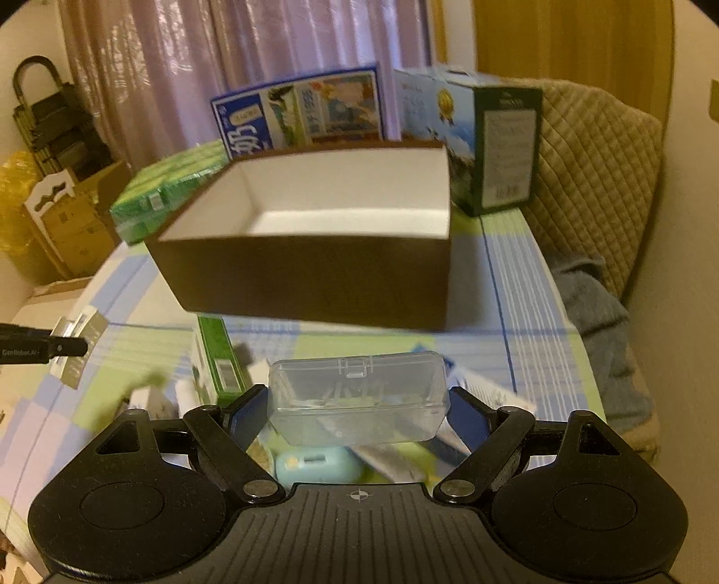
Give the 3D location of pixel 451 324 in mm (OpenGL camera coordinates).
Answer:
(99, -14, -349)

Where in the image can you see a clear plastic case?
[359,395]

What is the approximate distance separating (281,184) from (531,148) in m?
0.40

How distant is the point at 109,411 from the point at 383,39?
58.87 inches

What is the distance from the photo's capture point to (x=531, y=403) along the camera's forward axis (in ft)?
0.89

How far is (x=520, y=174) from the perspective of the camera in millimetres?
440

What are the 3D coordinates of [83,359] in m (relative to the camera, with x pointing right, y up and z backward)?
(-0.259, -0.045, -0.235)

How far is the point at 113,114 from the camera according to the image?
1259 mm

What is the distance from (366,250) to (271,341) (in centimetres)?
15.9

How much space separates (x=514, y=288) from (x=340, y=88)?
1.237 feet

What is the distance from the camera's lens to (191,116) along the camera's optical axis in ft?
4.33

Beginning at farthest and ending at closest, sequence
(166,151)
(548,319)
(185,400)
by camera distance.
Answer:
1. (166,151)
2. (548,319)
3. (185,400)

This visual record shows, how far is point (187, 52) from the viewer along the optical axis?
3.478 feet

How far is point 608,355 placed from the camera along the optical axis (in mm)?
542

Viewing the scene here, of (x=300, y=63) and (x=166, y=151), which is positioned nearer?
(x=300, y=63)

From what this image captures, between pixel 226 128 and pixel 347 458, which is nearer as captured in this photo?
pixel 347 458

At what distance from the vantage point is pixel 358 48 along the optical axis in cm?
105.0

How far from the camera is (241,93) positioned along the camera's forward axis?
435 mm
